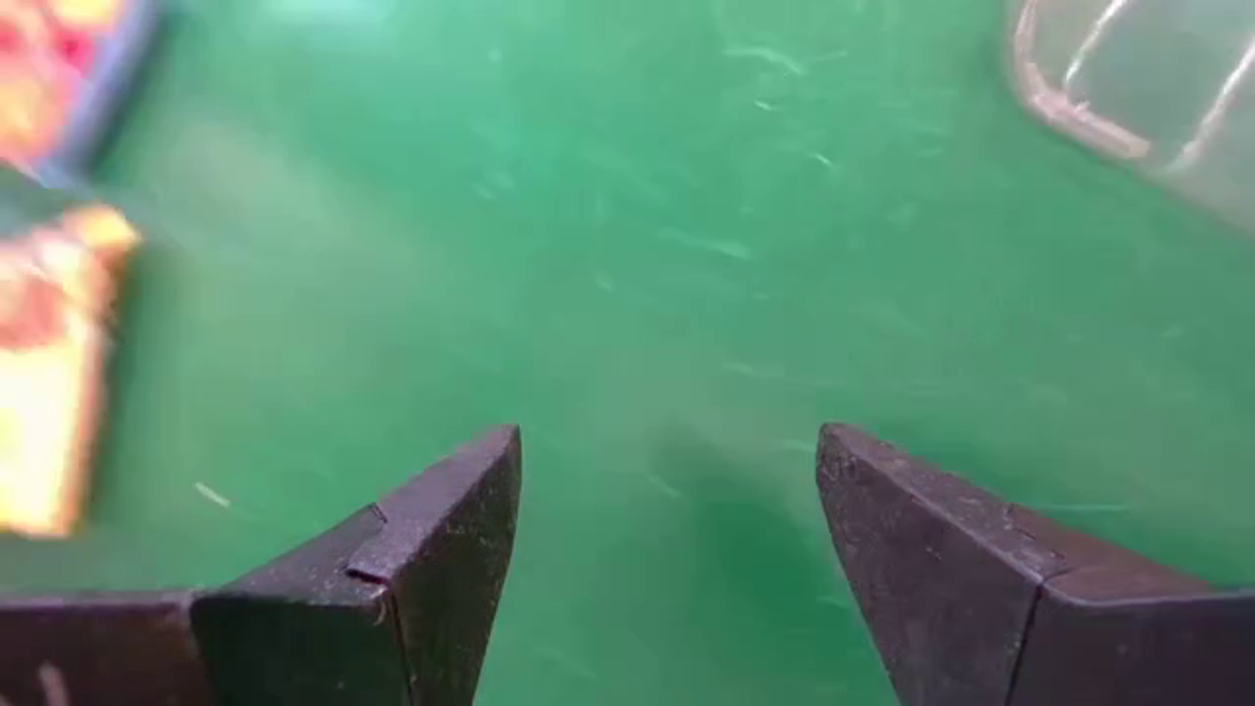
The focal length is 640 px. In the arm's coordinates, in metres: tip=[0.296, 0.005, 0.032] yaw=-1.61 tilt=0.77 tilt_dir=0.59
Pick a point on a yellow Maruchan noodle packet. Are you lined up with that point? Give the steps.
Yellow Maruchan noodle packet: at (63, 263)
Where the gripper would land if lowered vertically: (748, 473)
Gap right in the image ≈ -0.255 m
Gap up in the image ≈ 0.084 m
Image right, in the arm's axes = (cos(yaw), sin(yaw)) = (cos(-1.61), sin(-1.61)) = (-0.039, -0.999)
Image up, in the arm's axes = (-sin(yaw), cos(yaw)) = (0.999, -0.039)
Move = gap right × image right + gap up × image up = -0.255 × (-0.039, -0.999) + 0.084 × (0.999, -0.039) = (0.094, 0.251) m
New position = tip + move = (0.296, 0.005) + (0.094, 0.251) = (0.390, 0.256) m
Distance to move = √(0.094² + 0.251²) = 0.268 m
Lined up (within 0.02 m)? 0.268 ≥ 0.02, so no
